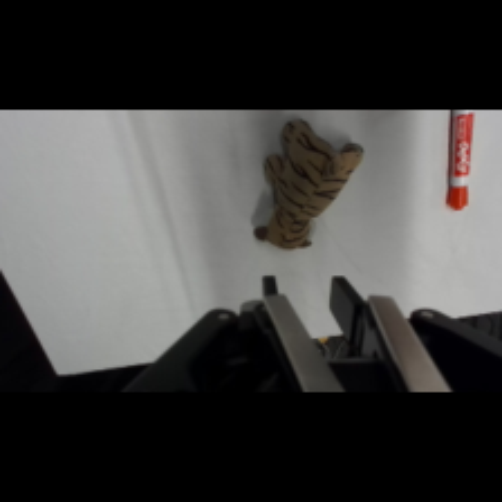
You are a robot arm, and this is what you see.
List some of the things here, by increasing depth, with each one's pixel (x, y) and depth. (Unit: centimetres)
1. red marker: [465, 144], 30.3 cm
2. brown striped plush toy: [310, 175], 30.5 cm

